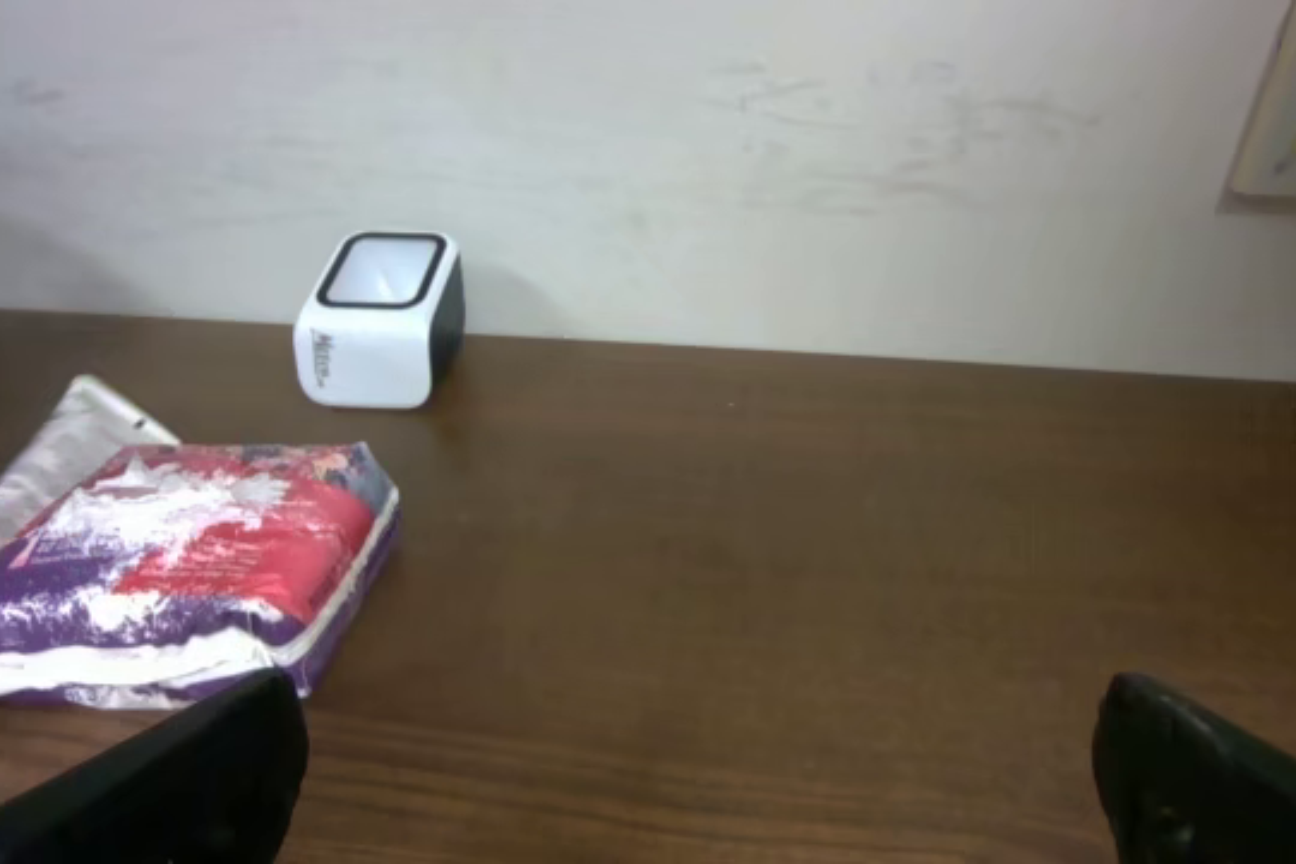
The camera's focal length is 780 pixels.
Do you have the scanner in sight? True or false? True
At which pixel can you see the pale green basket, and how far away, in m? No pale green basket visible
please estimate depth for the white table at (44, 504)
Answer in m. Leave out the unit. Not found
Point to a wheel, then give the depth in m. No wheel in view
